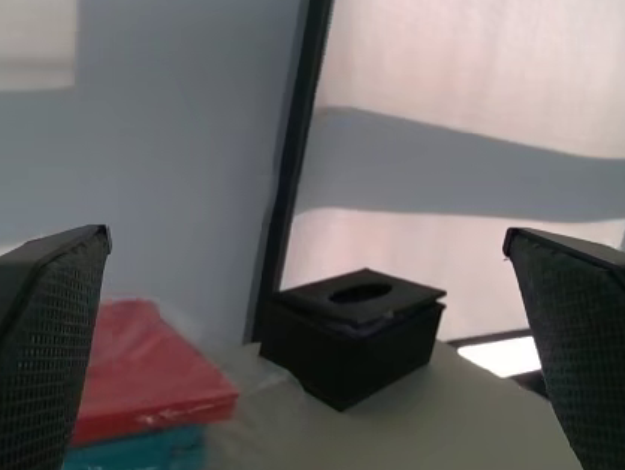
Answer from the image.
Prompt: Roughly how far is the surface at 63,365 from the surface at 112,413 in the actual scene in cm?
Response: 34.5 centimetres

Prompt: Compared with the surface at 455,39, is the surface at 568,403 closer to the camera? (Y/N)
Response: Y

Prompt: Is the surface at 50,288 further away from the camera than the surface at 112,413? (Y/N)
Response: N

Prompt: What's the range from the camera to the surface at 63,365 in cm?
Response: 8.0 centimetres

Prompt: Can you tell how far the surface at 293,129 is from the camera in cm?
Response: 90.5 centimetres

